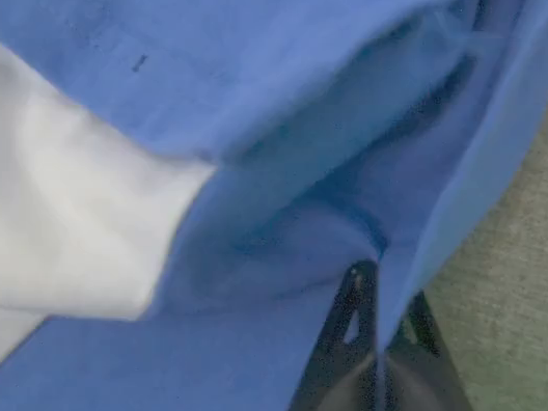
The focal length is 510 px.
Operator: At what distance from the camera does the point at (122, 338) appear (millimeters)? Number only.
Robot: 106
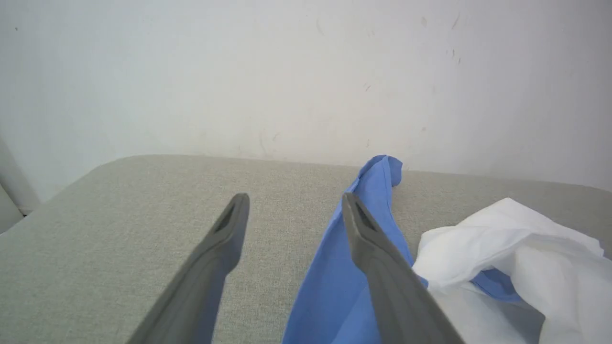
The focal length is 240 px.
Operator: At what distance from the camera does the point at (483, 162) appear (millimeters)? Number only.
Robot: 606
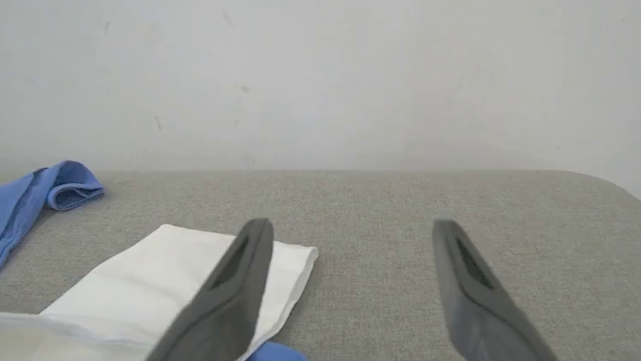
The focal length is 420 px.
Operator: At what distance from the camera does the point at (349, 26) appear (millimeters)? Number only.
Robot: 494
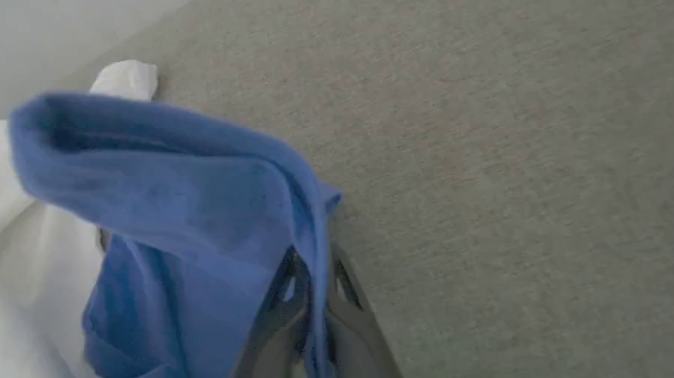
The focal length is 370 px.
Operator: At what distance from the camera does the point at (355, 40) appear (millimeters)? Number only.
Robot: 208
